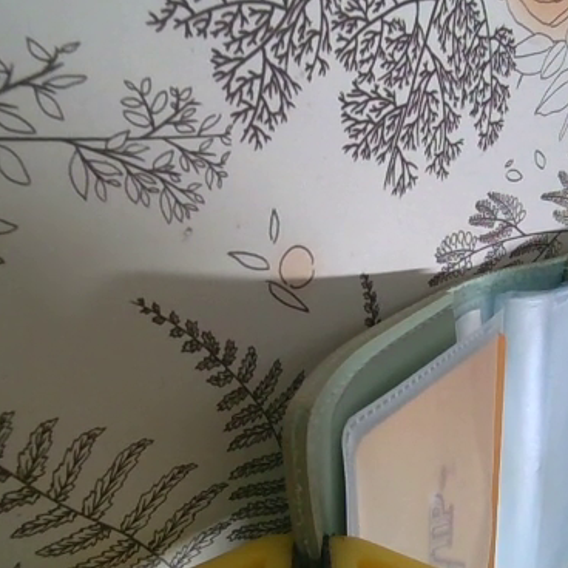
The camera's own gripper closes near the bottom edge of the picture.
What lateral correction lines the TCP up with the orange card at (428, 466)? Answer: Maybe 21 mm to the right.
Along the gripper's axis, how far is the orange card at (428, 466) ahead of the jaws? Answer: 16 mm.
